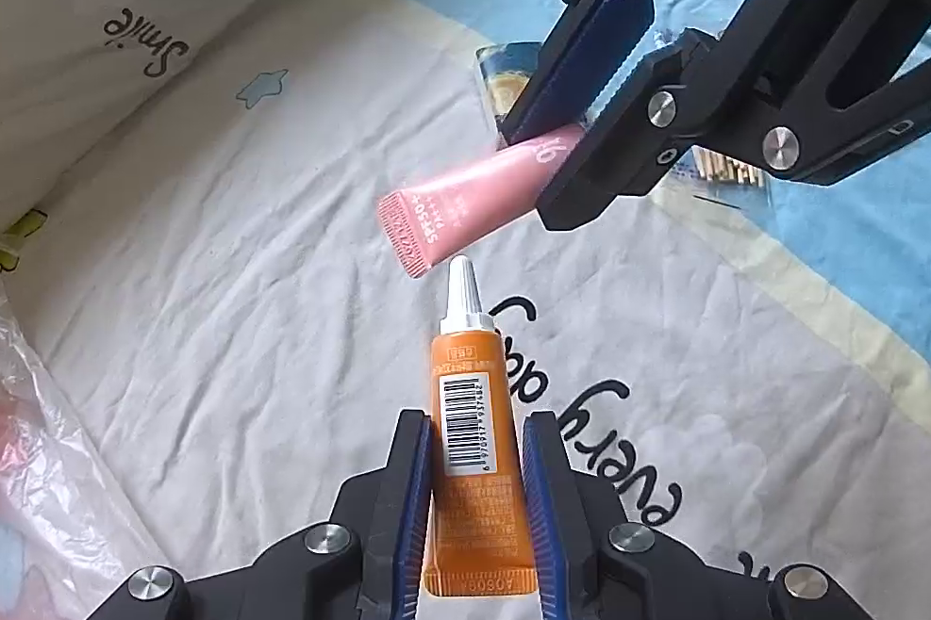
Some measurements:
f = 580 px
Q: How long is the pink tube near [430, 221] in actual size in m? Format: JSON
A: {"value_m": 0.056}
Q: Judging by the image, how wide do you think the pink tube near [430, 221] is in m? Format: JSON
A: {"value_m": 0.018}
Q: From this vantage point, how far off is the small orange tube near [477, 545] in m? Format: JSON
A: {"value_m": 0.109}
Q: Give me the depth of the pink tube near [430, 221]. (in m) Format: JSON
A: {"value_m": 0.142}
